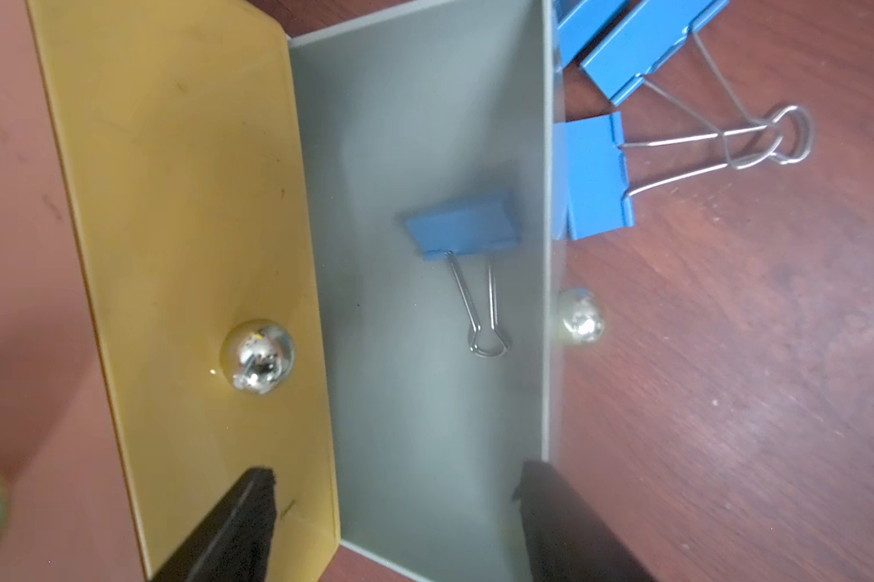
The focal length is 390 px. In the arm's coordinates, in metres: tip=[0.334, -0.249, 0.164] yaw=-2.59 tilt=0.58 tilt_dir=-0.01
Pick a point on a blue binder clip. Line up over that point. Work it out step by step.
Blue binder clip: at (684, 0)
Going straight down, the gripper lands at: (529, 304)
Offset right in the image ~ 0.058 m
Offset up in the image ~ 0.135 m
Image right, in the arm's axes = (cos(yaw), sin(yaw)) = (cos(-2.59), sin(-2.59)) = (-0.852, -0.524)
Image up, in the arm's axes = (-sin(yaw), cos(yaw)) = (0.524, -0.852)
Move = offset right * image right + offset up * image up = 0.058 * (-0.852, -0.524) + 0.135 * (0.524, -0.852) = (0.021, -0.145) m
Goal = tip + move = (0.334, -0.249) + (0.021, -0.145) = (0.355, -0.394) m
Length of the move = sqrt(0.021**2 + (-0.145)**2) = 0.147 m
Lined up before the move (within 0.02 m)? 0.147 >= 0.02, so no
